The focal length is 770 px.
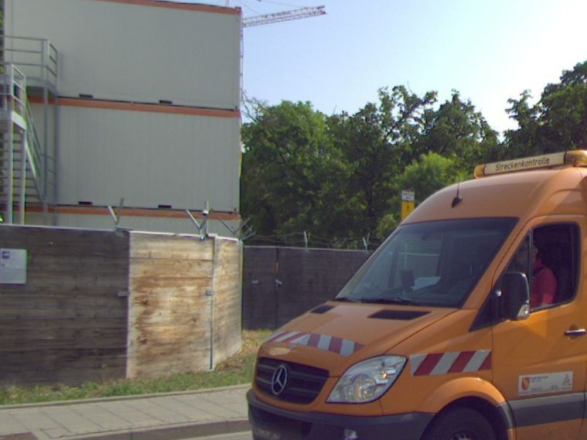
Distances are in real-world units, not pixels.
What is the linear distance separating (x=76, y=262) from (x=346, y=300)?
554 cm

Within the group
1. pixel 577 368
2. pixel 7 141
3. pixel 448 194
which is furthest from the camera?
pixel 7 141

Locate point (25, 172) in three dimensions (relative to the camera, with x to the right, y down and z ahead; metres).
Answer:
(-6.95, -1.14, 22.30)

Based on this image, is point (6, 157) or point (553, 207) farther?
point (6, 157)

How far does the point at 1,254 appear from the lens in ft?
34.5

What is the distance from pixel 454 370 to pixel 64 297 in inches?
277

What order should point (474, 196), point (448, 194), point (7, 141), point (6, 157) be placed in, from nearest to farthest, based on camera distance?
point (474, 196)
point (448, 194)
point (7, 141)
point (6, 157)

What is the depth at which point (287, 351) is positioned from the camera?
19.5 feet

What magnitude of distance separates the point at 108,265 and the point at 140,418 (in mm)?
3296

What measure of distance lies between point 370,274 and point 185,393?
3.98 meters

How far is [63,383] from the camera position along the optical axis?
10.8 meters

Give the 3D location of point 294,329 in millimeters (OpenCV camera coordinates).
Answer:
(21, 867, 6322)

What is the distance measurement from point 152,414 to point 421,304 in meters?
4.13

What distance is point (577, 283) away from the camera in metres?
6.12

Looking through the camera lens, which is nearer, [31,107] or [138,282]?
[138,282]

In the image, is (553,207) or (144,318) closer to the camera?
(553,207)

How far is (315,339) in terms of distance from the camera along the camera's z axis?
5954 mm

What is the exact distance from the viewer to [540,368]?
5.54 metres

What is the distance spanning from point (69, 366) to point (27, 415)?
2.30m

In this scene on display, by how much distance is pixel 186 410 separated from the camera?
347 inches

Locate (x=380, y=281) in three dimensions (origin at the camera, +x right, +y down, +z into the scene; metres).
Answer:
(0.78, 0.52, 6.79)

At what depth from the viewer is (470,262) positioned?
7.50 m

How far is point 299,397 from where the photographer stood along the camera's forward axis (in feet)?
18.3
